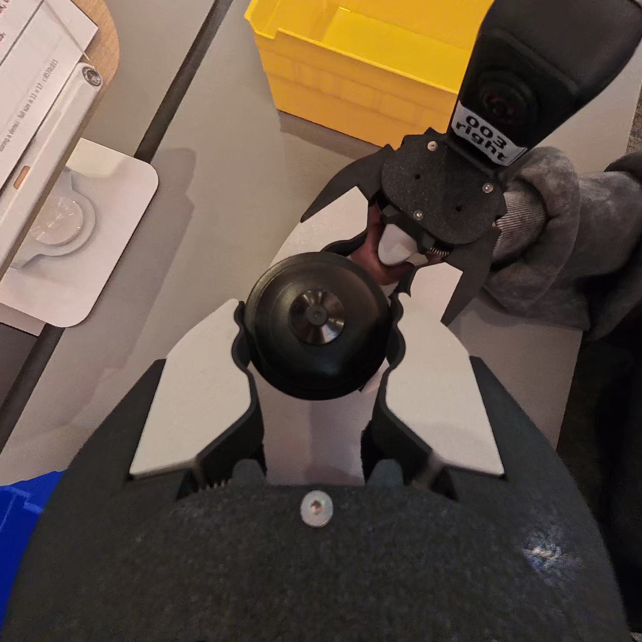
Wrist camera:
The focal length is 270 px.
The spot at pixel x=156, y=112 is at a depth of 359 mm.
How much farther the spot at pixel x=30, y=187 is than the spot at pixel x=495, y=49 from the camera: 108 mm.
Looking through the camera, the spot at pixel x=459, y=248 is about 160 mm away.
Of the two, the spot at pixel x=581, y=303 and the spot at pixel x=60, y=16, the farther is the spot at pixel x=581, y=303.
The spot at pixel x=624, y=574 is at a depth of 285 mm.
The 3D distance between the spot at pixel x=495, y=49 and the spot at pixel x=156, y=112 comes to 428 mm.
